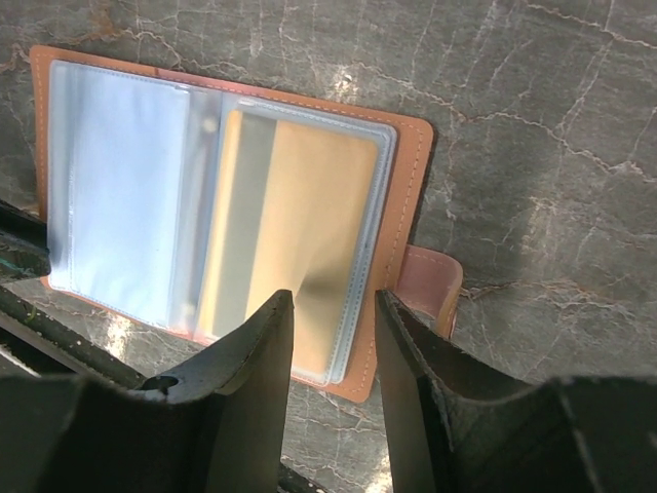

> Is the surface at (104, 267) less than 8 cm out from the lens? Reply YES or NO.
NO.
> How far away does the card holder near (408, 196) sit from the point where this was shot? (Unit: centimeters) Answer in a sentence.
The depth is 14 cm.
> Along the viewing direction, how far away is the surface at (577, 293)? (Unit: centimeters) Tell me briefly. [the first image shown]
Roughly 14 cm from the viewpoint.
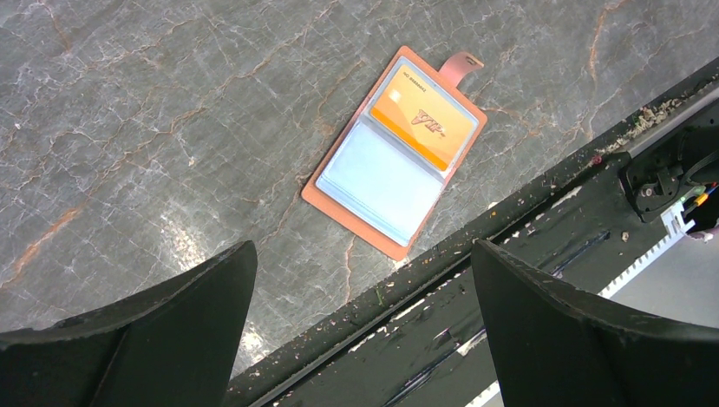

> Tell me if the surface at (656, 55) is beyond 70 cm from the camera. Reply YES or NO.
NO.
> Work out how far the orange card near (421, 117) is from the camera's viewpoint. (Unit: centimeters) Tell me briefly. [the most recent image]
Close to 32 cm.
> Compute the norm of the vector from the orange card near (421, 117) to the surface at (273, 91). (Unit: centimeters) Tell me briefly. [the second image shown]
Around 13 cm, point to point.
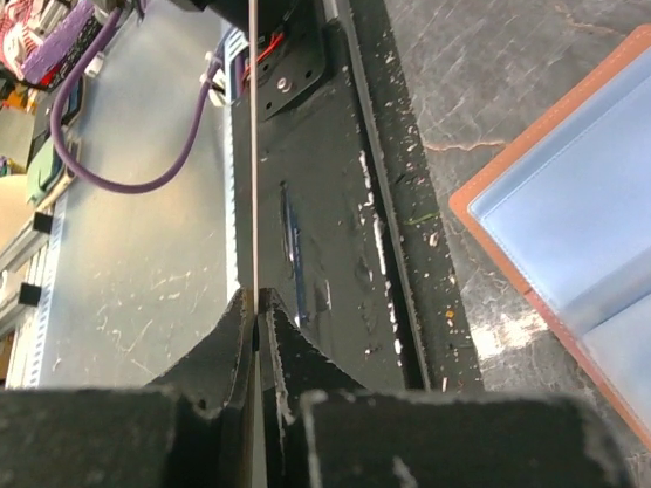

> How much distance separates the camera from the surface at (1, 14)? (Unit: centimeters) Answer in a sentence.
It's roughly 107 cm from the lens.
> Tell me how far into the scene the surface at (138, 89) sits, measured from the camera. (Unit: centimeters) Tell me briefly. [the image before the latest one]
27 cm or so.
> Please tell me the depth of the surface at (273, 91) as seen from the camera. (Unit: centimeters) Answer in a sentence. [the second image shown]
It's about 30 cm away.
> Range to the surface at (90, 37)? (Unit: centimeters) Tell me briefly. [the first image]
About 17 cm.
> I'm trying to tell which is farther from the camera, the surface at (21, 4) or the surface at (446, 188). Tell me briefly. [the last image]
The surface at (21, 4).
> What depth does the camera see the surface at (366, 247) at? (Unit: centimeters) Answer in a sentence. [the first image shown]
The camera is 15 cm from the surface at (366, 247).
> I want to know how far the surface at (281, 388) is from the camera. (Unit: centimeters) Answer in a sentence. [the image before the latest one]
The surface at (281, 388) sits about 31 cm away.
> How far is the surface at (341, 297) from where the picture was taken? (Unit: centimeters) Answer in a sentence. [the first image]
It's 16 cm away.
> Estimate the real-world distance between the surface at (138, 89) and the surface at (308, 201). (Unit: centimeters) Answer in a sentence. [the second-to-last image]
They're about 15 cm apart.
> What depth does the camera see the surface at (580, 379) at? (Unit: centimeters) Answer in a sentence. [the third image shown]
It's roughly 20 cm from the lens.
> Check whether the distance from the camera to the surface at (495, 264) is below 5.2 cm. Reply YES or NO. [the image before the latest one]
NO.
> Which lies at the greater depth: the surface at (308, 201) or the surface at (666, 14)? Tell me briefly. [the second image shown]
The surface at (666, 14), by depth.
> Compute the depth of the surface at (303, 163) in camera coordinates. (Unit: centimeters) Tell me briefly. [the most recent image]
About 33 cm from the camera.
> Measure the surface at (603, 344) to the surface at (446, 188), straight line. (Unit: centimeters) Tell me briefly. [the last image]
10 cm or so.
